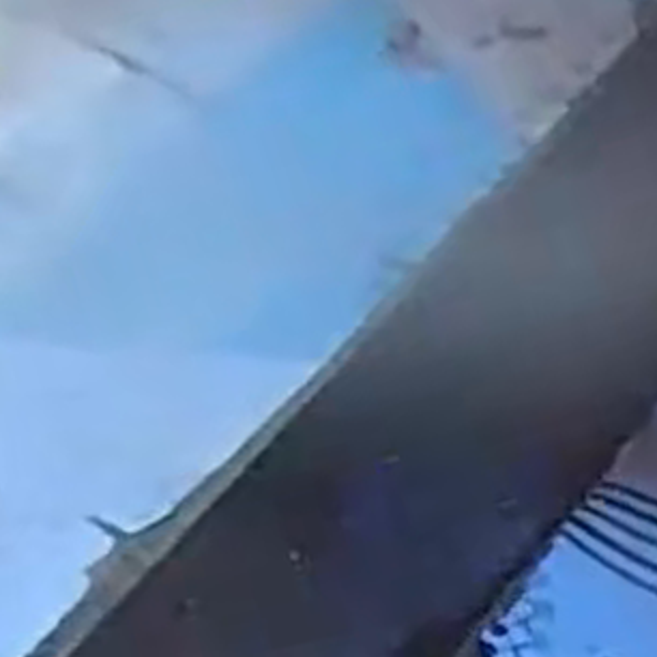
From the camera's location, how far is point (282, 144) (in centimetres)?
56.7

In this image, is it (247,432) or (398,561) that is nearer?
(247,432)

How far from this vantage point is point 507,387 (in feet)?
2.39

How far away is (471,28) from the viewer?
595 mm

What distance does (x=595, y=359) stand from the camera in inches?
29.20

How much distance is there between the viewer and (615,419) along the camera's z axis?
2.444 feet

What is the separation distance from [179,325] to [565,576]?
0.28 metres

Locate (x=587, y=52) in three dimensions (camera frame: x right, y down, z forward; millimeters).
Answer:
(93, -99, 583)

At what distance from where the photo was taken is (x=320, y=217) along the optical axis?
1.781ft

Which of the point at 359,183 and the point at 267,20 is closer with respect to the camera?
the point at 359,183

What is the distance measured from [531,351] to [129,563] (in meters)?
0.32

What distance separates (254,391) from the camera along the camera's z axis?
0.50m

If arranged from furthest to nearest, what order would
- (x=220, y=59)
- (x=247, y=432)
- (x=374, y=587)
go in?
(x=374, y=587) > (x=220, y=59) > (x=247, y=432)

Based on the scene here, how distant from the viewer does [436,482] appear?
71.3 centimetres

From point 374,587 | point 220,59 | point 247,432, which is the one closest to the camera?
point 247,432

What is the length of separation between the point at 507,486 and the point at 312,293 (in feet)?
0.77

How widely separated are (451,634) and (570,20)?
0.27 meters

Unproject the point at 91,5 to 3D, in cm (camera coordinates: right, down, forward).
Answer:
(-8.8, -12.1, 62.0)

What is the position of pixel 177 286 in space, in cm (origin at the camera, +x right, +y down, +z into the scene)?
(-4.8, -1.3, 52.5)

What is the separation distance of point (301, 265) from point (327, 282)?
0.01m

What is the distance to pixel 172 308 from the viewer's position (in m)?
0.52

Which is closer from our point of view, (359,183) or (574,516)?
(359,183)
